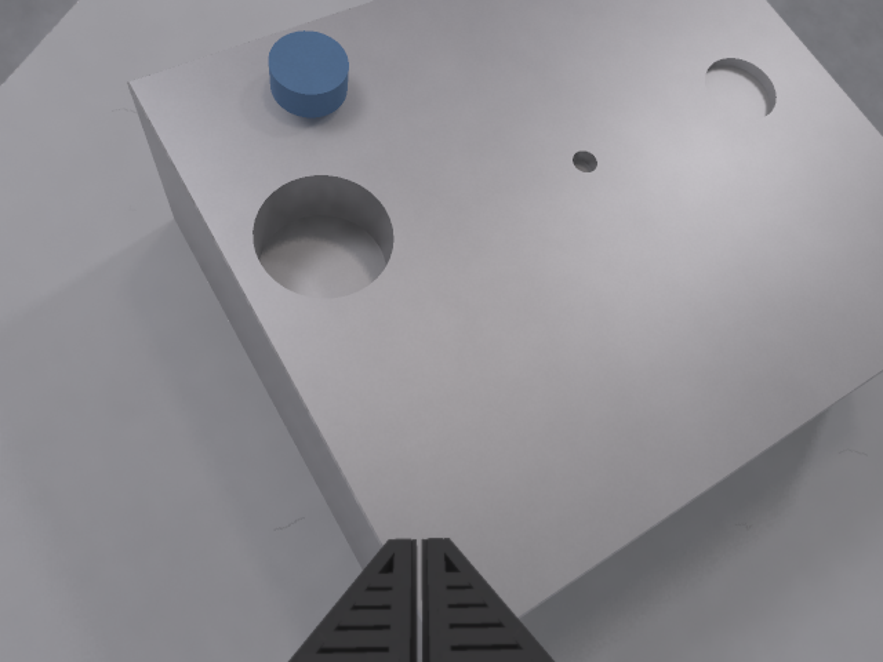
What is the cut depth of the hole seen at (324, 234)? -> 22 millimeters.
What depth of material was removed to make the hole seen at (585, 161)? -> 5 millimeters.
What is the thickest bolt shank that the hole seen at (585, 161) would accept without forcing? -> 8 millimeters.
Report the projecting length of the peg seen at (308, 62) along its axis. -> 10 millimeters.
